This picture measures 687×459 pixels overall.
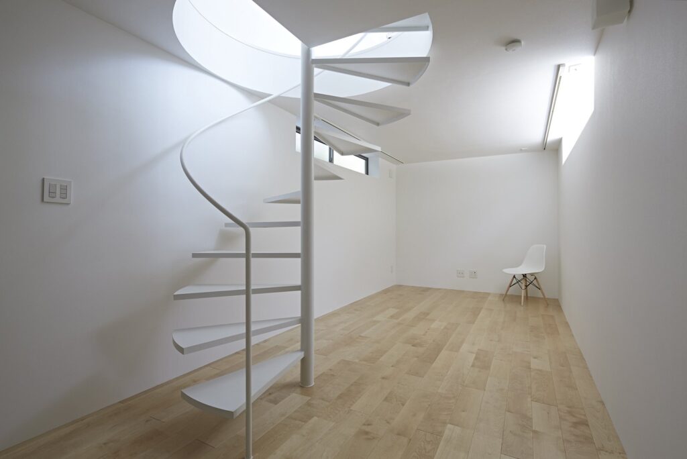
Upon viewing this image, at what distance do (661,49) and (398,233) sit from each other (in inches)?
223

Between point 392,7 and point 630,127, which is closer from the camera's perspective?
point 630,127

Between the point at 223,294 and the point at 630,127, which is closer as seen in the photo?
the point at 630,127

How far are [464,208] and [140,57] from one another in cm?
546

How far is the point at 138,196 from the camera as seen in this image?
236 cm

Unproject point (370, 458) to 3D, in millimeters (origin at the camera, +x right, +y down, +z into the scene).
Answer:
(135, 1165, 1660)

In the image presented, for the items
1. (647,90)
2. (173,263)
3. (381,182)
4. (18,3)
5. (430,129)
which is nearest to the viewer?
(647,90)

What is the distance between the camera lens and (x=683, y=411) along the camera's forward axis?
107cm

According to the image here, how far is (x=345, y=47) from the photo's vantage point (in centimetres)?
360

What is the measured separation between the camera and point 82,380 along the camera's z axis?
2027 mm

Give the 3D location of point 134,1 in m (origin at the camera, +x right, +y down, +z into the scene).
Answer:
(-1.25, -1.36, 1.95)

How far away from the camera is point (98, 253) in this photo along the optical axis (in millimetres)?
2133

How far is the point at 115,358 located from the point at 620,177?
3.30 m

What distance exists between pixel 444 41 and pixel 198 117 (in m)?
2.06

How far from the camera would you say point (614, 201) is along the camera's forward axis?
195 centimetres

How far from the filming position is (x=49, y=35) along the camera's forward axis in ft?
6.31

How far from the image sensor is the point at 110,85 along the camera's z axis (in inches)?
86.3

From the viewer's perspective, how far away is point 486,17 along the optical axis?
2.10 metres

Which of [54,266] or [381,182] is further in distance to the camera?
[381,182]

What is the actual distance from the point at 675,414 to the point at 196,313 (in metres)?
2.89

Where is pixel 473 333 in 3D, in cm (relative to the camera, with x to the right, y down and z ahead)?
(148, 117, 370)

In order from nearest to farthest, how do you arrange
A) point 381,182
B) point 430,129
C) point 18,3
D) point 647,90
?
1. point 647,90
2. point 18,3
3. point 430,129
4. point 381,182

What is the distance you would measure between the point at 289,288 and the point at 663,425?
2021 millimetres
